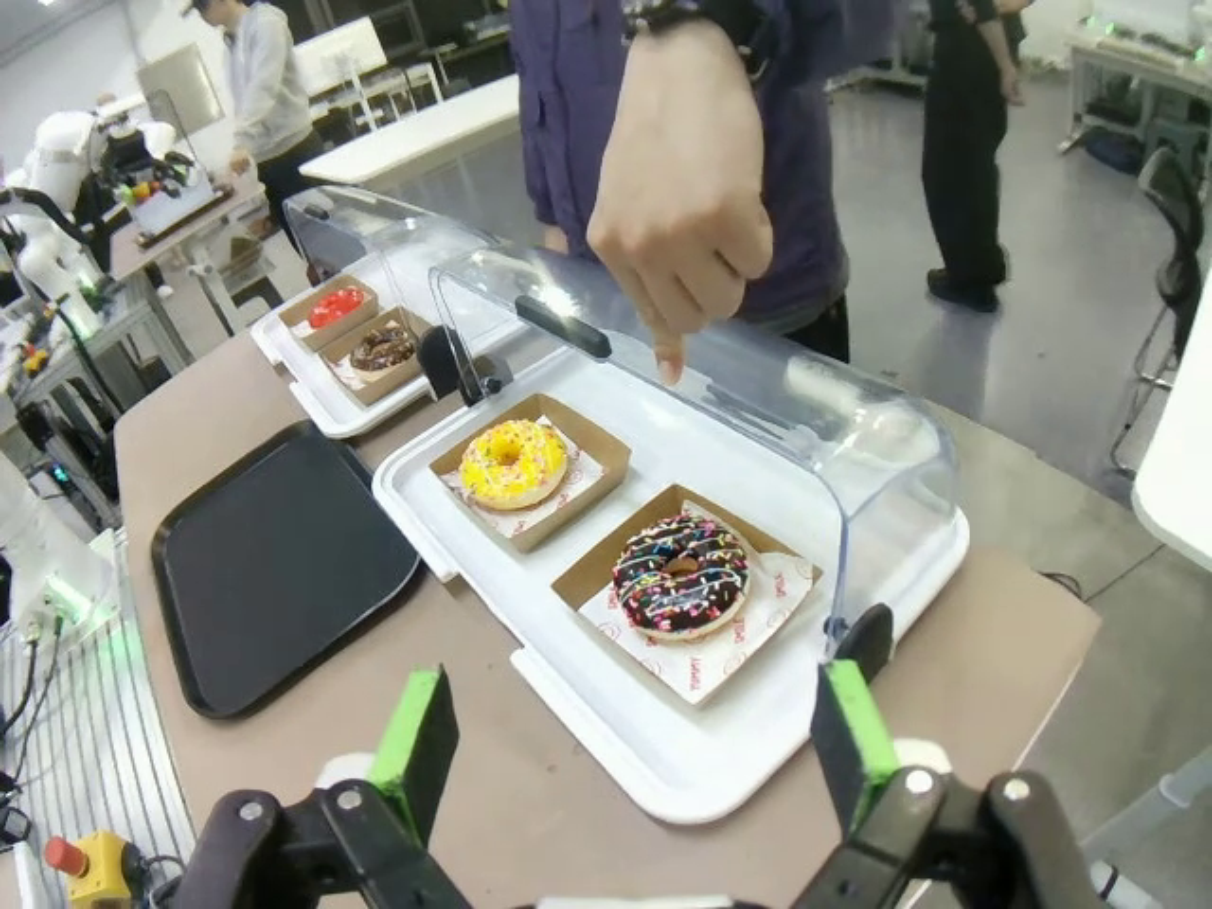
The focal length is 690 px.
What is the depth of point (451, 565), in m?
0.54
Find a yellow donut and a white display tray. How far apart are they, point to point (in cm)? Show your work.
Yellow donut: at (516, 463), depth ≈ 57.6 cm
White display tray: at (688, 762), depth ≈ 38.8 cm
Offset in the image plane ≈ 22.0 cm
Depth offset = 57.6 − 38.8 = 18.8 cm
Straight-line distance = √(offset in the image plane² + depth offset²) = √(22.0² + 18.8²) = 28.9 cm
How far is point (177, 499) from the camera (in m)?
0.75
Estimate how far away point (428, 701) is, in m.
0.12
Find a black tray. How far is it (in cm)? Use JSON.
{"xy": [279, 559], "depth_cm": 62.2}
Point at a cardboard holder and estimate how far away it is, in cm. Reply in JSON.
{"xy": [582, 430], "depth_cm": 59.6}
